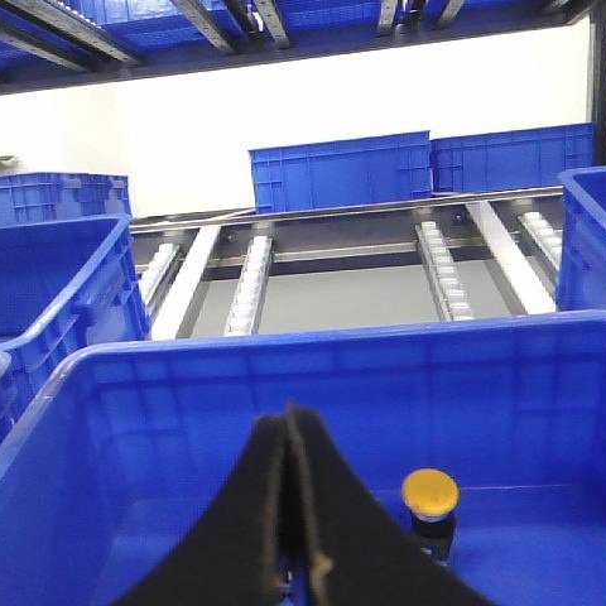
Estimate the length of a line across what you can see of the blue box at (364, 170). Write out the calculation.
True size ≈ 39.6 cm
Edge pixels: (254, 181), (429, 164)
Size in the image = sqrt((429 - 254)^2 + (181 - 164)^2) = 176 px
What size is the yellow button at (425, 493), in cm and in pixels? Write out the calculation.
True size ≈ 3.7 cm
Edge pixels: (403, 493), (458, 493)
Size in the image = 458 - 403 = 55 px
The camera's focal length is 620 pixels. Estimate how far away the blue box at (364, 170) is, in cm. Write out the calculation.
Depth = focal length * true size / size in the image = 620 * 39.6 / 176 = 139.5 cm
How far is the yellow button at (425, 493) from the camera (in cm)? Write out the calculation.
Depth = focal length * true size / size in the image = 620 * 3.7 / 55 = 41.7 cm
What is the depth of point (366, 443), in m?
0.504
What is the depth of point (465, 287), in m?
0.896
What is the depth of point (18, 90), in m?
2.033
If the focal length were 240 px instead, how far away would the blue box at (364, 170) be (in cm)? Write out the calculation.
Depth = focal length * true size / size in the image = 240 * 39.6 / 176 = 54.0 cm
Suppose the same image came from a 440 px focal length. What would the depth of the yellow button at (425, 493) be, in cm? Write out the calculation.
Depth = focal length * true size / size in the image = 440 * 3.7 / 55 = 29.6 cm
